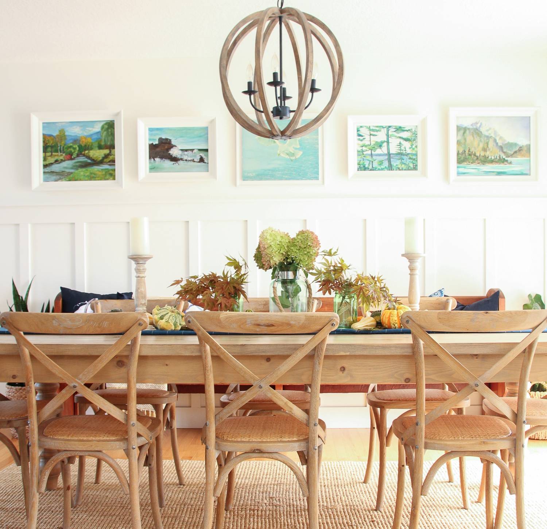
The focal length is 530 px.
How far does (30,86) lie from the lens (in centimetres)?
402

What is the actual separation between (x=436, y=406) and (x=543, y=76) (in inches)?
114

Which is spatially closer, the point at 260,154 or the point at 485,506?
the point at 485,506

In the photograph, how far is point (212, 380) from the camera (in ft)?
5.29

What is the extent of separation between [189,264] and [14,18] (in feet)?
6.33

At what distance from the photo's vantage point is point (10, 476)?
264cm

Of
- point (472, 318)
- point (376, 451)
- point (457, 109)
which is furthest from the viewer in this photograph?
point (457, 109)

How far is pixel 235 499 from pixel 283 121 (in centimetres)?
256

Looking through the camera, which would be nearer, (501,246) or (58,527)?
(58,527)

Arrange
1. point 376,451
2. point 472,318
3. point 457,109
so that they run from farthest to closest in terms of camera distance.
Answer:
point 457,109
point 376,451
point 472,318

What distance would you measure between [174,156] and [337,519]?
271 cm

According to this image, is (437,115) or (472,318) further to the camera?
(437,115)

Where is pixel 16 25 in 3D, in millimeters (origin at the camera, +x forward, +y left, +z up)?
(3418, 1640, 1523)

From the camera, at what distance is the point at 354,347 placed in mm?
1632

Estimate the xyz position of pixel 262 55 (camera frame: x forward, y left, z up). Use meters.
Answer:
(1.76, 0.04, 0.69)

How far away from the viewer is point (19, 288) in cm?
401

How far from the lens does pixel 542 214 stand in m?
3.90

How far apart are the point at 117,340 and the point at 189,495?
116cm

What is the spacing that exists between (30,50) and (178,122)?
1.15m

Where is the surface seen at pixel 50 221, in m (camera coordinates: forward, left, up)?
(3.99, 1.66, 0.32)

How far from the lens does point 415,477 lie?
1.65 metres

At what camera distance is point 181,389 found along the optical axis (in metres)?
3.31

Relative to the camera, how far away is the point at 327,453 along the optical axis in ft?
9.95
